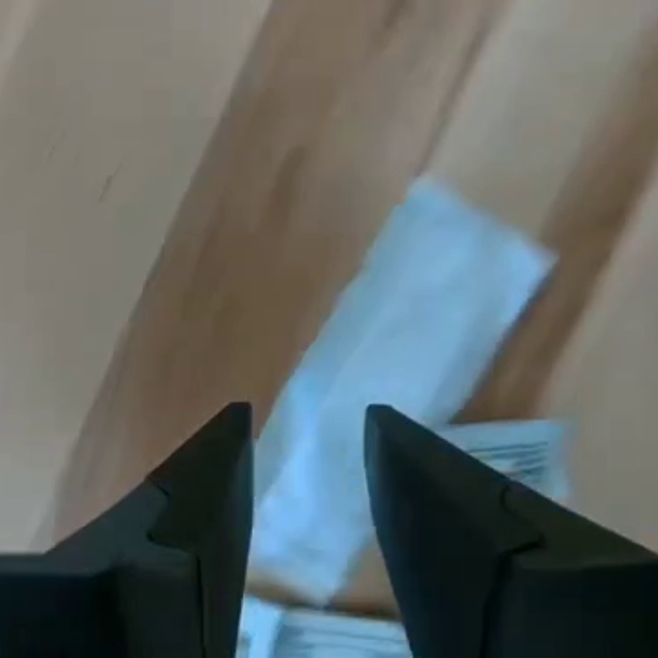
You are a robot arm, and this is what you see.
Q1. Which piece, left or right, would the printed white packet at <507, 454> land in if the picture were sliced top to bottom at a point between the long pale strip wrapper at <395, 357> and the printed white packet at <507, 454>? Answer in JSON.
A1. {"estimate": "right"}

Q2. If a detector's box slid from the printed white packet at <507, 454> onto the long pale strip wrapper at <395, 357> by mistake, did it slide left or right? Answer in JSON.
A2. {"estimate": "left"}

